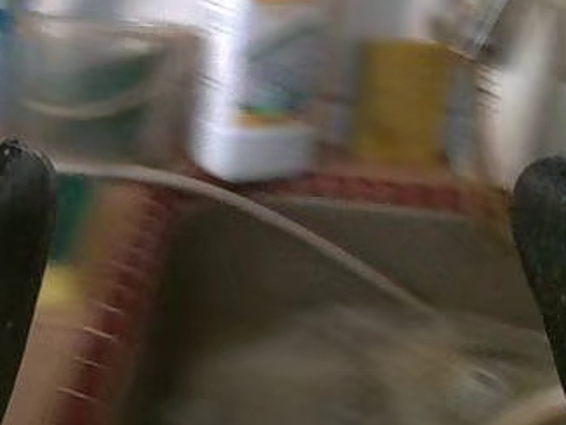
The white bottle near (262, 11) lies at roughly 411mm from the camera.
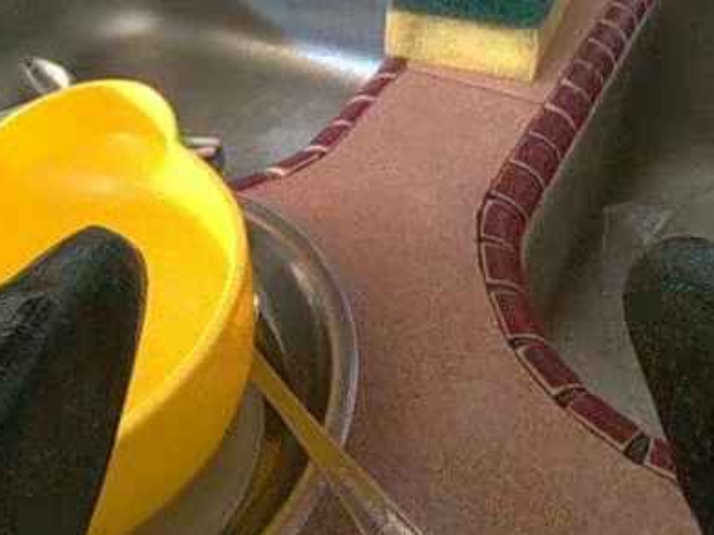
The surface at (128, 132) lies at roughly 194mm from the camera.
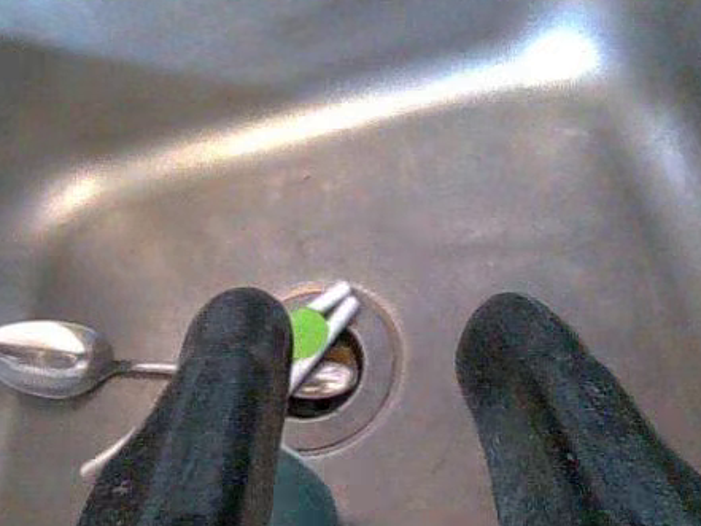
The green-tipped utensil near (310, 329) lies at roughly 291mm from the camera.
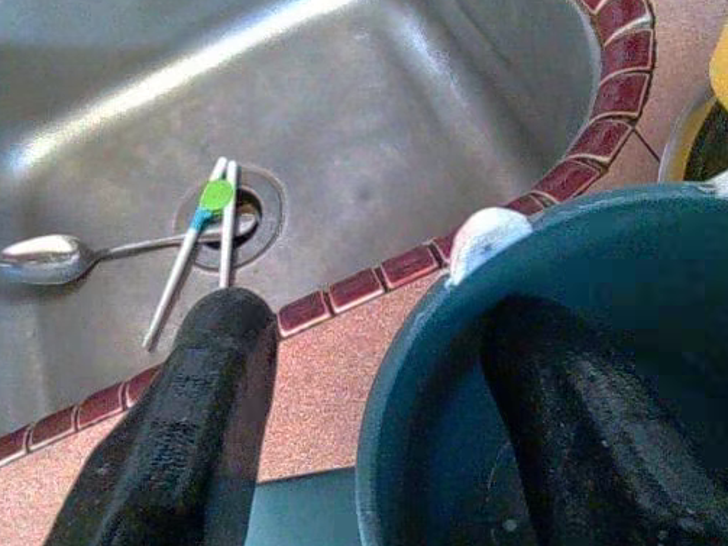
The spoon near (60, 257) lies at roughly 394mm from the camera.
